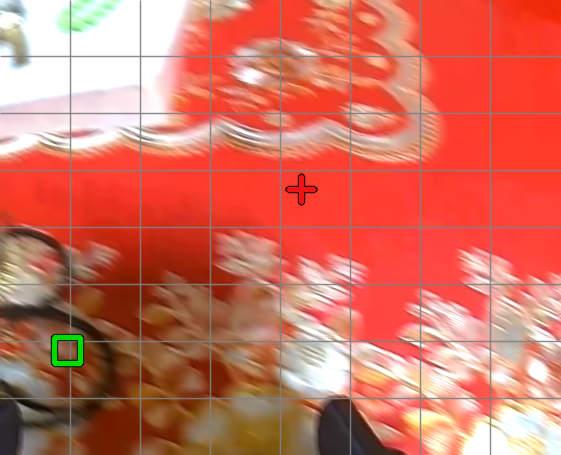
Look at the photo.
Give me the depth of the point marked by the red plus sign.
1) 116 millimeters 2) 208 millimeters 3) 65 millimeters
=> 2)
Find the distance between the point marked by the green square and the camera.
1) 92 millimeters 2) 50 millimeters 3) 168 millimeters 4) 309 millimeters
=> 3)
